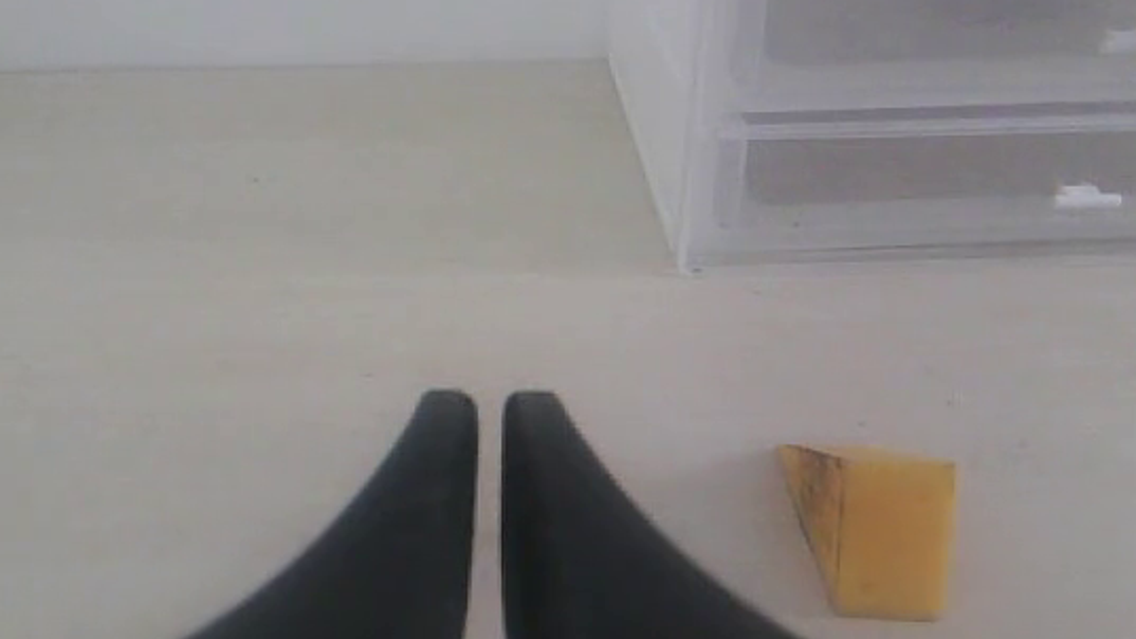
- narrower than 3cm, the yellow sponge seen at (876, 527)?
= No
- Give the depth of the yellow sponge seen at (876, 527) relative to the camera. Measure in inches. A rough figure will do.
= 13
